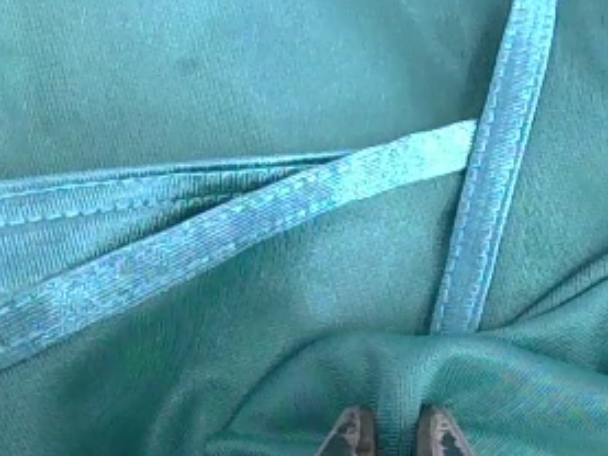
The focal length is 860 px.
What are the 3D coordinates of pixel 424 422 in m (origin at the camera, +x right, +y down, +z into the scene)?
(0.019, 0.031, 0.133)

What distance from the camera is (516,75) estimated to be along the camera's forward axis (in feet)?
0.575

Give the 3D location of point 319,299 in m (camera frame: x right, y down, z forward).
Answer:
(0.003, 0.014, 0.164)

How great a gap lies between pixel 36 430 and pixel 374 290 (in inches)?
2.58

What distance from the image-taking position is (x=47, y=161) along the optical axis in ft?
0.540

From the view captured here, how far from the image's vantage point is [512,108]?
0.174m

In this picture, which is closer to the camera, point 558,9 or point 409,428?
point 409,428

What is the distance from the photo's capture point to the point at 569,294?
166mm

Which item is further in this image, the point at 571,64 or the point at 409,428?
the point at 571,64

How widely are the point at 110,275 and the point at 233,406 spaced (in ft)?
0.107

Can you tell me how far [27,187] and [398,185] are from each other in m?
0.067

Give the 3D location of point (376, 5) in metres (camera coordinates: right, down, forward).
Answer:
(0.015, -0.045, 0.179)

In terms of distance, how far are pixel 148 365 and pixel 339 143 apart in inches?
2.19

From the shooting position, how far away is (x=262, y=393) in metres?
0.159

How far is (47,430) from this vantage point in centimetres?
15.0

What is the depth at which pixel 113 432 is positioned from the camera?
0.506 ft

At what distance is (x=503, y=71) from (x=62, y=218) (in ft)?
0.295

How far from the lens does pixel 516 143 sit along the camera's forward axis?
0.173m

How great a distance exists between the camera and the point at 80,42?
0.562ft

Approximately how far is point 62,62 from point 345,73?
53mm
